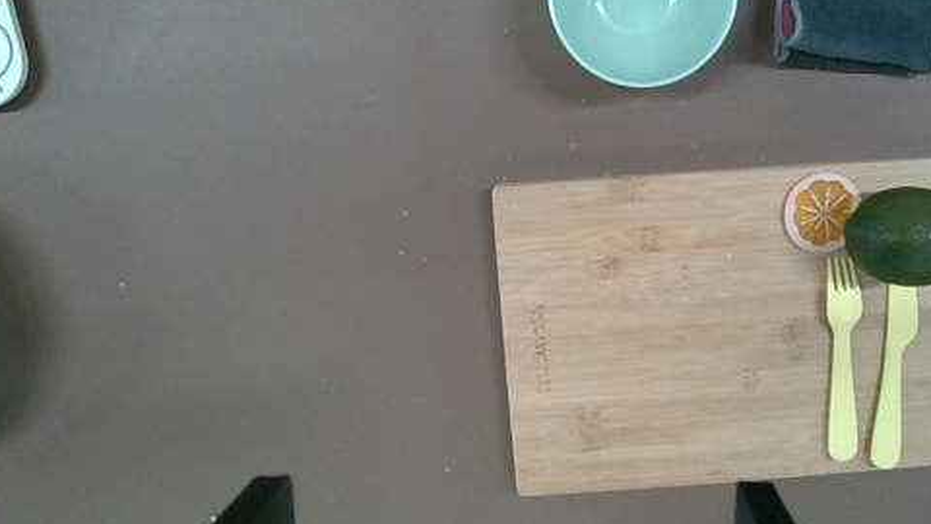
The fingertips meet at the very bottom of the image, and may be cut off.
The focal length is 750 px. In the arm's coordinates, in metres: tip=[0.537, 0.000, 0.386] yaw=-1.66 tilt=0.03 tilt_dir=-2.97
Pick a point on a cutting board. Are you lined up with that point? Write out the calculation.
Cutting board: at (683, 342)
Where the gripper would land: (545, 231)
Gap right in the picture ≈ 0.099 m
Gap up in the picture ≈ -0.086 m
Picture right, in the arm's axes = (cos(yaw), sin(yaw)) = (cos(-1.66), sin(-1.66)) = (-0.089, -0.996)
Picture up, in the arm's axes = (-sin(yaw), cos(yaw)) = (0.996, -0.089)
Move = gap right * picture right + gap up * picture up = 0.099 * (-0.089, -0.996) + (-0.086) * (0.996, -0.089) = (-0.094, -0.091) m
Goal = tip + move = (0.537, 0.000) + (-0.094, -0.091) = (0.443, -0.091) m
Length of the move = sqrt((-0.094)^2 + (-0.091)^2) = 0.131 m
Lined up (within 0.02 m)? 0.131 >= 0.02, so no
